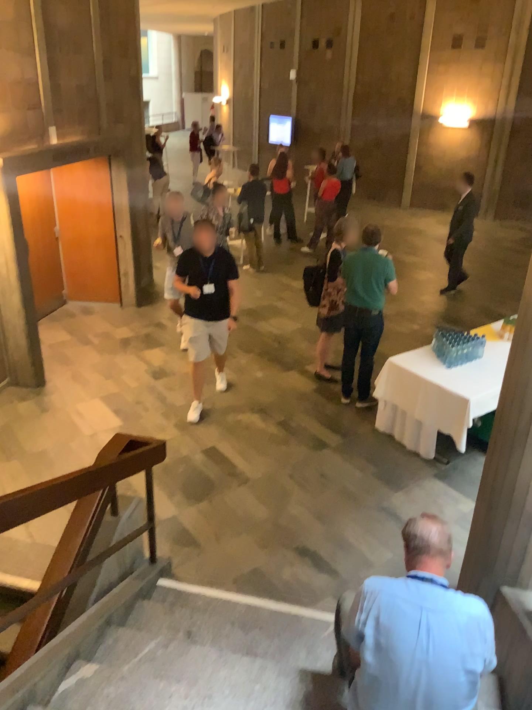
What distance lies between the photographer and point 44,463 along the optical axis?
460 centimetres

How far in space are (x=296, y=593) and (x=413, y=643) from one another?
1.80 meters

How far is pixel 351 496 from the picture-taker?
15.3ft

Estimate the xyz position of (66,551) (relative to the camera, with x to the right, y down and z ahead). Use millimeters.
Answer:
(-921, 949, 2742)

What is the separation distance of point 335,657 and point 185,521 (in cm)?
226

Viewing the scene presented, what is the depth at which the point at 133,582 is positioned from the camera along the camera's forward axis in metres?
3.37

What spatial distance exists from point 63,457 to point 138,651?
2183 millimetres

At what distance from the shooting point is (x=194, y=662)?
280 cm

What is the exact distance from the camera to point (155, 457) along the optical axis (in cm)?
339

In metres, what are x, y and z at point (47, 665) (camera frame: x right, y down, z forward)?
(-0.91, 1.33, 2.47)

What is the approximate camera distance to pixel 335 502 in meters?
4.59

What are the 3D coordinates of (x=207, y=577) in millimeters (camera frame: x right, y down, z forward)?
(-371, 1489, 3834)

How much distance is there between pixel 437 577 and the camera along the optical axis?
2.24 metres

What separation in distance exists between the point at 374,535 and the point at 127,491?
1.79 m

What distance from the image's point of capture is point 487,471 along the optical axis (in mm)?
3080

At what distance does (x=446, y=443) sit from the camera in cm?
498
